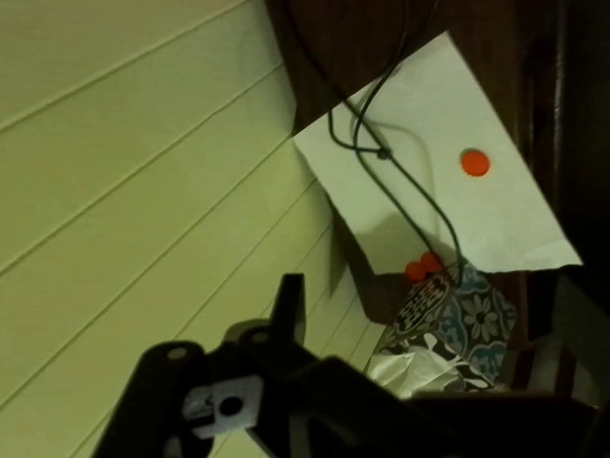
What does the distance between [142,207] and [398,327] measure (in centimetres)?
36.2

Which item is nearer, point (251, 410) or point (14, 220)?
point (251, 410)

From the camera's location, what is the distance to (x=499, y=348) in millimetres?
569

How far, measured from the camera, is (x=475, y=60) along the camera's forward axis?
1.511ft

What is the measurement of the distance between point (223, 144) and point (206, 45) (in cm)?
10.6

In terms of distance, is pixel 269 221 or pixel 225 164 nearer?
pixel 225 164

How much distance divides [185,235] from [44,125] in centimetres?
16.8

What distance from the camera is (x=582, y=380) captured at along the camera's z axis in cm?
109.0

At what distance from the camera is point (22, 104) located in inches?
14.63

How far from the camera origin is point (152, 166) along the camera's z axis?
469 millimetres

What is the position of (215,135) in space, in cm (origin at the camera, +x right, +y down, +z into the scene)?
(-9.9, -10.4, 53.2)

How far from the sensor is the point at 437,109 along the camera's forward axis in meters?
0.511

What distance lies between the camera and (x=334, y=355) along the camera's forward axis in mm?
773

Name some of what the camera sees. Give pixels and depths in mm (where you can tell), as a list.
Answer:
- red cap (474, 163): 524 mm
- cable (384, 153)

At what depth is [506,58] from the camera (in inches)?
17.38

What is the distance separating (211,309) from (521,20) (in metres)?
0.453

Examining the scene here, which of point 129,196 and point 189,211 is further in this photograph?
point 189,211

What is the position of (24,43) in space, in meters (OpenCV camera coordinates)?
(-0.209, -0.139, 0.369)
